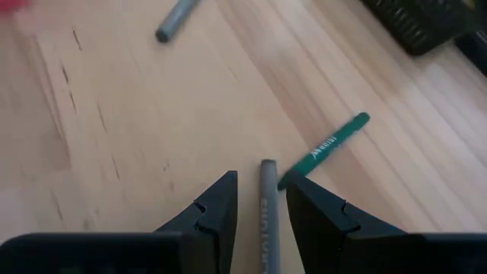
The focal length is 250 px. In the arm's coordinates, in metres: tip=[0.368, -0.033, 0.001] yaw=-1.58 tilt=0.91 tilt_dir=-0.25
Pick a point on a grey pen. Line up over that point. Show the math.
Grey pen: at (268, 199)
Where the gripper would land: (256, 189)
Error right in the picture: about 0.005 m
Error up in the picture: about -0.005 m
Picture right, in the arm's axes = (cos(yaw), sin(yaw)) = (cos(-1.58), sin(-1.58)) = (-0.009, -1.000)
Picture up, in the arm's axes = (-sin(yaw), cos(yaw)) = (1.000, -0.009)
Move = error right * picture right + error up * picture up = 0.005 * (-0.009, -1.000) + (-0.005) * (1.000, -0.009) = (-0.005, -0.005) m
Goal = tip + move = (0.368, -0.033) + (-0.005, -0.005) = (0.363, -0.038) m
Length of the move = sqrt((-0.005)^2 + (-0.005)^2) = 0.007 m
Already lined up (within 0.02 m)? 0.007 < 0.02, so yes
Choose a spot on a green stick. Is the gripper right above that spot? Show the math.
Green stick: at (323, 148)
Where the gripper would land: (256, 189)
Error right in the picture: about 0.040 m
Error up in the picture: about 0.026 m
Picture right, in the arm's axes = (cos(yaw), sin(yaw)) = (cos(-1.58), sin(-1.58)) = (-0.009, -1.000)
Picture up, in the arm's axes = (-sin(yaw), cos(yaw)) = (1.000, -0.009)
Move = error right * picture right + error up * picture up = 0.040 * (-0.009, -1.000) + 0.026 * (1.000, -0.009) = (0.026, -0.040) m
Goal = tip + move = (0.368, -0.033) + (0.026, -0.040) = (0.394, -0.073) m
Length of the move = sqrt(0.026^2 + (-0.040)^2) = 0.048 m
Lined up (within 0.02 m)? 0.048 >= 0.02, so no
